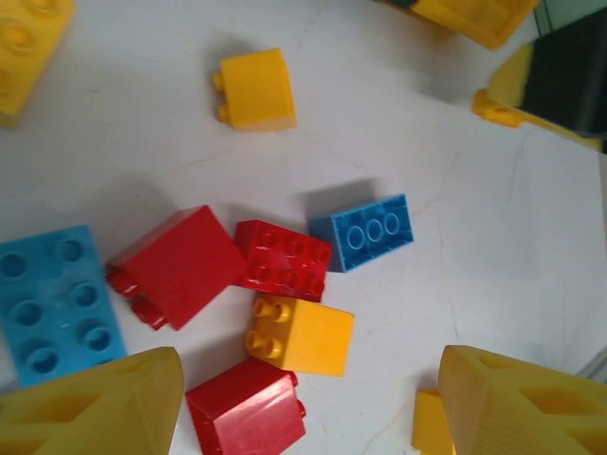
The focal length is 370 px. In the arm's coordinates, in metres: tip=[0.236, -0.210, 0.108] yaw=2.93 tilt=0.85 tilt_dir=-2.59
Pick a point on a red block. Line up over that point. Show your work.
Red block: pixel (174, 270)
Spot straight below the gripper: (176, 322)
Error right in the image ≈ -0.013 m
Error up in the image ≈ 0.024 m
Image right, in the arm's axes = (cos(yaw), sin(yaw)) = (cos(2.93), sin(2.93)) = (-0.978, 0.210)
Image up, in the arm's axes = (-sin(yaw), cos(yaw)) = (-0.210, -0.978)
Move = error right · image right + error up · image up = -0.013 · (-0.978, 0.210) + 0.024 · (-0.210, -0.978) = (0.008, -0.026) m
Goal = tip + move = (0.236, -0.210) + (0.008, -0.026) = (0.244, -0.236) m
Length of the move = √(0.008² + (-0.026)²) = 0.027 m
Already lined up (within 0.02 m)? 0.027 ≥ 0.02, so no
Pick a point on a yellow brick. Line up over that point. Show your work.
Yellow brick: pixel (300, 336)
Spot straight below the gripper: (176, 322)
Error right in the image ≈ 0.044 m
Error up in the image ≈ -0.007 m
Image right, in the arm's axes = (cos(yaw), sin(yaw)) = (cos(2.93), sin(2.93)) = (-0.978, 0.210)
Image up, in the arm's axes = (-sin(yaw), cos(yaw)) = (-0.210, -0.978)
Move = error right · image right + error up · image up = 0.044 · (-0.978, 0.210) + (-0.007) · (-0.210, -0.978) = (-0.042, 0.016) m
Goal = tip + move = (0.236, -0.210) + (-0.042, 0.016) = (0.194, -0.194) m
Length of the move = √((-0.042)² + 0.016²) = 0.045 m
Already lined up (within 0.02 m)? 0.045 ≥ 0.02, so no
